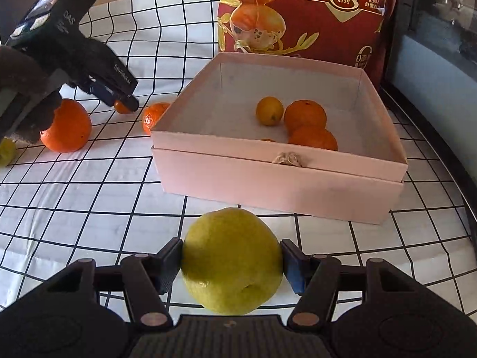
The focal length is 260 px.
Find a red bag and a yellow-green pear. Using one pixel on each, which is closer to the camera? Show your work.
Red bag: pixel (300, 1), depth ≈ 25.5 cm
Yellow-green pear: pixel (232, 261), depth ≈ 10.9 cm
Compare the depths: 10.9 < 25.5
Closer: yellow-green pear
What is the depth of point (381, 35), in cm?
25.9
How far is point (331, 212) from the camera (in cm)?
19.9
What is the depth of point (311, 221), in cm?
20.6
